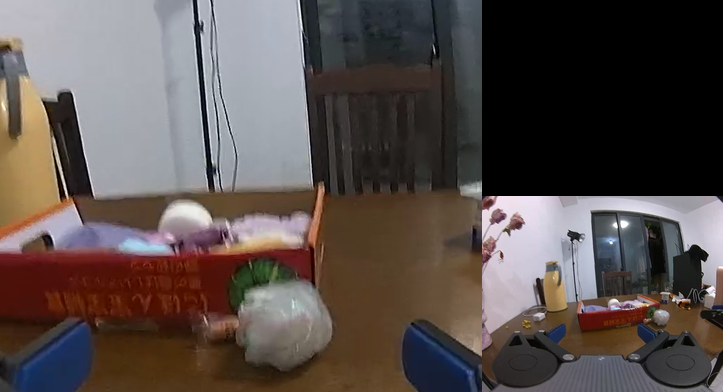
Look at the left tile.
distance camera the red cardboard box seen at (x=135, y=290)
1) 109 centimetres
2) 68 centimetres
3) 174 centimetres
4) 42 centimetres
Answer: 4
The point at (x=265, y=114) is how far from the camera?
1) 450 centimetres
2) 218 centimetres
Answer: 2
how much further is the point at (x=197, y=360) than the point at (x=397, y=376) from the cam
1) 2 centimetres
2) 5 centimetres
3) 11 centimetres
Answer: 2
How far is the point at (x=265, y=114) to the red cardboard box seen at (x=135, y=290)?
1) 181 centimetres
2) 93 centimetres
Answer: 1
